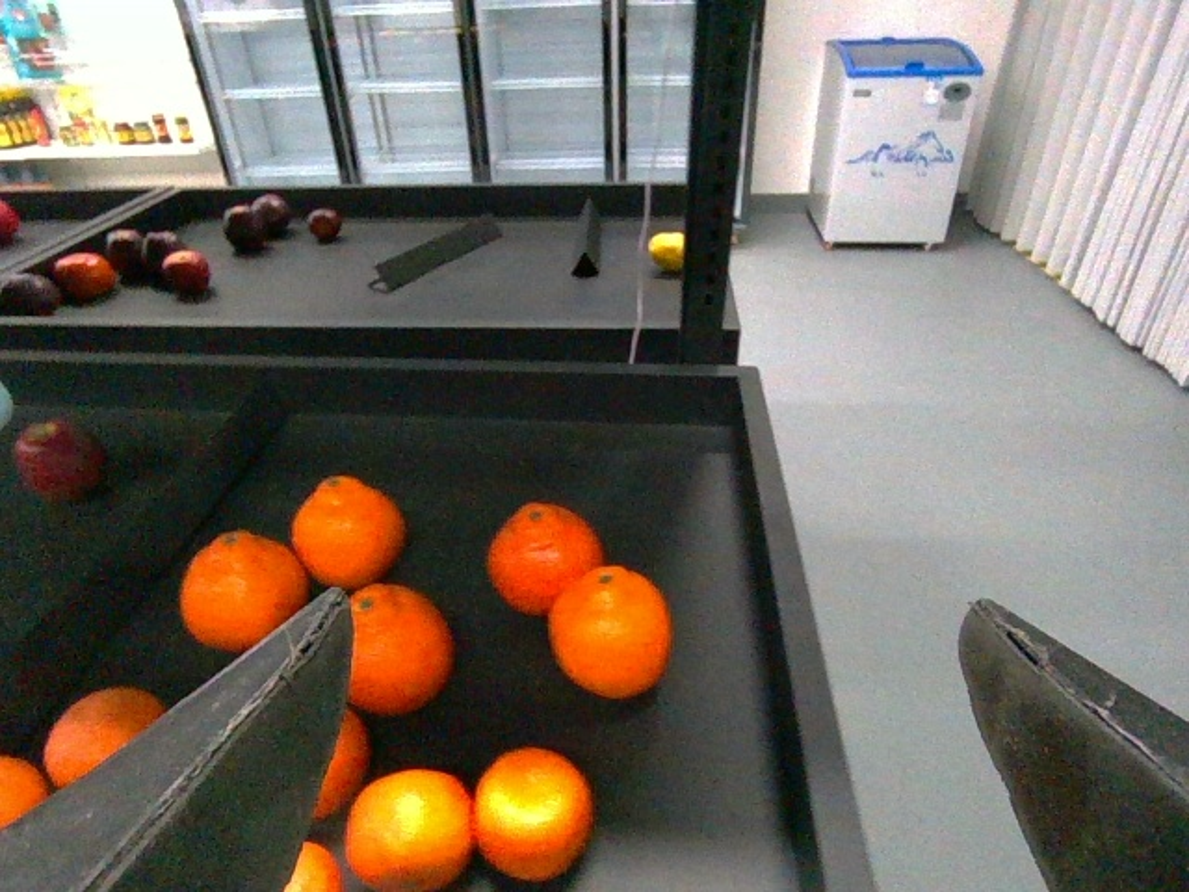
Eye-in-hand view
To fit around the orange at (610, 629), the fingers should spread 4 inches.
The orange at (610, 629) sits 21 inches from the camera.
